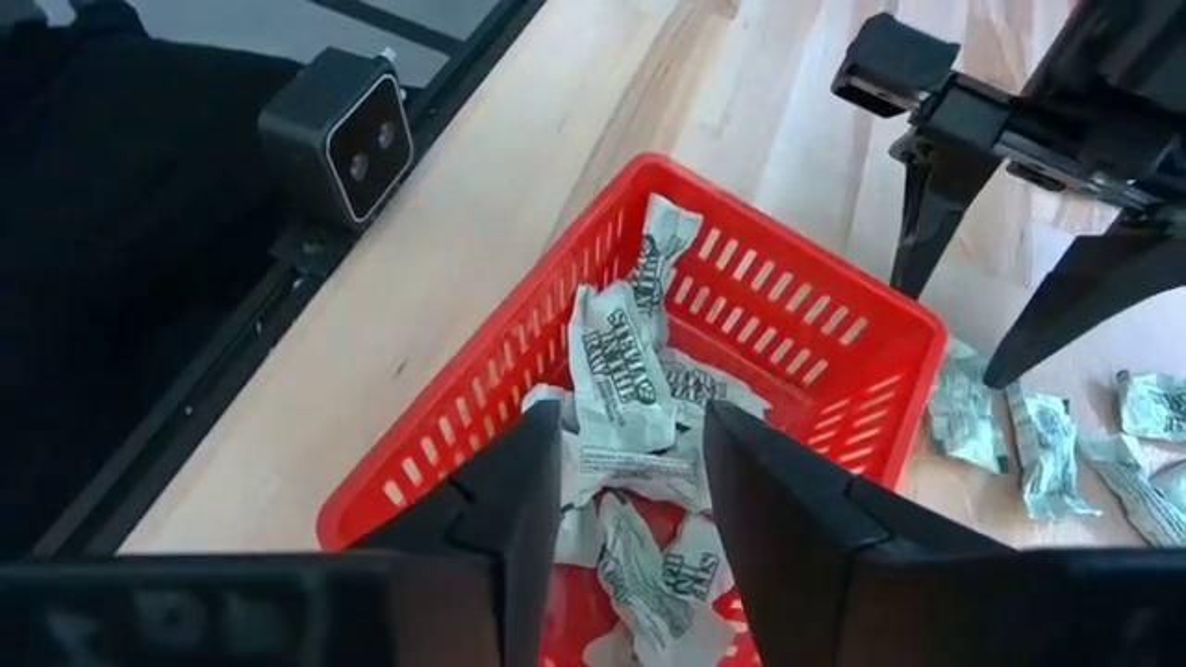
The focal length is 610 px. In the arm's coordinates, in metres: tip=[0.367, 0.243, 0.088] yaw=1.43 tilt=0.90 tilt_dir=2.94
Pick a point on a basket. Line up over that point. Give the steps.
Basket: at (471, 417)
Going straight down, the gripper lands at: (603, 533)
Gap right in the picture: about -0.039 m
Gap up in the picture: about 0.027 m
Picture right, in the arm's axes = (cos(yaw), sin(yaw)) = (cos(1.43), sin(1.43)) = (0.140, 0.990)
Picture up, in the arm's axes = (-sin(yaw), cos(yaw)) = (-0.990, 0.140)
Move = gap right * picture right + gap up * picture up = -0.039 * (0.140, 0.990) + 0.027 * (-0.990, 0.140) = (-0.032, -0.035) m
Goal = tip + move = (0.367, 0.243) + (-0.032, -0.035) = (0.335, 0.208) m
Length of the move = sqrt((-0.032)^2 + (-0.035)^2) = 0.047 m
Lined up before the move (within 0.02 m)? 0.047 >= 0.02, so no
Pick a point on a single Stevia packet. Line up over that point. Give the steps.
Single Stevia packet: at (623, 378)
Going straight down, the gripper lands at: (603, 533)
Gap right in the picture: about 0.006 m
Gap up in the picture: about 0.047 m
Picture right, in the arm's axes = (cos(yaw), sin(yaw)) = (cos(1.43), sin(1.43)) = (0.140, 0.990)
Picture up, in the arm's axes = (-sin(yaw), cos(yaw)) = (-0.990, 0.140)
Move = gap right * picture right + gap up * picture up = 0.006 * (0.140, 0.990) + 0.047 * (-0.990, 0.140) = (-0.046, 0.013) m
Goal = tip + move = (0.367, 0.243) + (-0.046, 0.013) = (0.321, 0.256) m
Length of the move = sqrt((-0.046)^2 + 0.013^2) = 0.048 m
Lined up before the move (within 0.02 m)? 0.048 >= 0.02, so no
